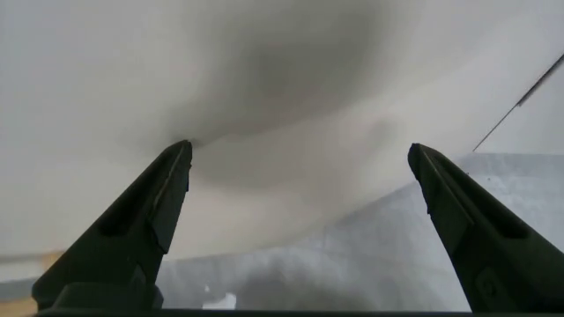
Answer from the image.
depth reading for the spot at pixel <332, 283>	67 cm
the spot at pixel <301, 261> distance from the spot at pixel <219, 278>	24 cm
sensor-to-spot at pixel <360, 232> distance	67 cm
